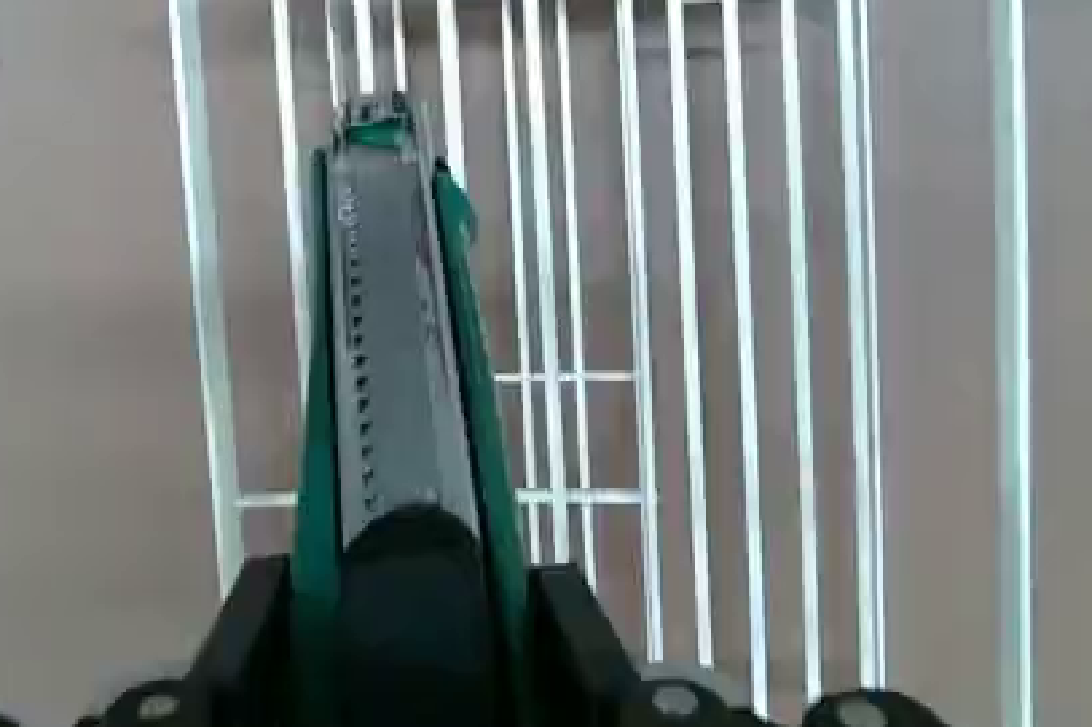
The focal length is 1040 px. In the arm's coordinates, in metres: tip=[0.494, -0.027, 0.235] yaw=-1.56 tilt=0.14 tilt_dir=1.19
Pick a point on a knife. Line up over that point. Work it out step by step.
Knife: at (387, 352)
Going straight down, the gripper lands at: (426, 599)
Error right in the picture ~ -0.006 m
Error up in the picture ~ 0.038 m
Picture right, in the arm's axes = (cos(yaw), sin(yaw)) = (cos(-1.56), sin(-1.56)) = (0.011, -1.000)
Picture up, in the arm's axes = (-sin(yaw), cos(yaw)) = (1.000, 0.011)
Move = error right * picture right + error up * picture up = -0.006 * (0.011, -1.000) + 0.038 * (1.000, 0.011) = (0.038, 0.006) m
Target = tip + move = (0.494, -0.027) + (0.038, 0.006) = (0.532, -0.021) m
Distance to move = sqrt(0.038**2 + 0.006**2) = 0.038 m
Lined up already (within 0.02 m)? 0.038 >= 0.02, so no
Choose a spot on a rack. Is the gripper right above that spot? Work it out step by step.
Rack: at (803, 261)
Going straight down, the gripper lands at: (426, 599)
Error right in the picture ~ 0.092 m
Error up in the picture ~ 0.031 m
Picture right, in the arm's axes = (cos(yaw), sin(yaw)) = (cos(-1.56), sin(-1.56)) = (0.011, -1.000)
Picture up, in the arm's axes = (-sin(yaw), cos(yaw)) = (1.000, 0.011)
Move = error right * picture right + error up * picture up = 0.092 * (0.011, -1.000) + 0.031 * (1.000, 0.011) = (0.032, -0.092) m
Target = tip + move = (0.494, -0.027) + (0.032, -0.092) = (0.526, -0.119) m
Distance to move = sqrt(0.032**2 + (-0.092)**2) = 0.097 m
Lined up (within 0.02 m)? 0.097 >= 0.02, so no
